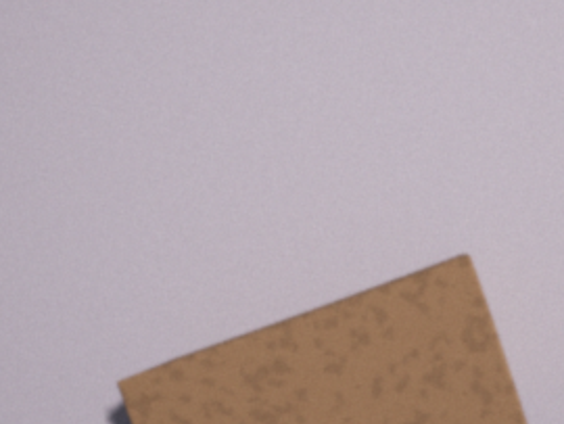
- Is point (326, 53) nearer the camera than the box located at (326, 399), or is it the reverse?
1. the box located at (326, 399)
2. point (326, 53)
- 1.
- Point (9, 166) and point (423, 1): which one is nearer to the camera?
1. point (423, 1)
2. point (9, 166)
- 1.
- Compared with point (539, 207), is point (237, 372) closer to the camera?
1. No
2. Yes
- 2.
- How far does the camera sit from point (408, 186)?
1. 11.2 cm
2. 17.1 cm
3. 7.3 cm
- 2.
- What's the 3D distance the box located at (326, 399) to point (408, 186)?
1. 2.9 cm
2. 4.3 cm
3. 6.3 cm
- 3.
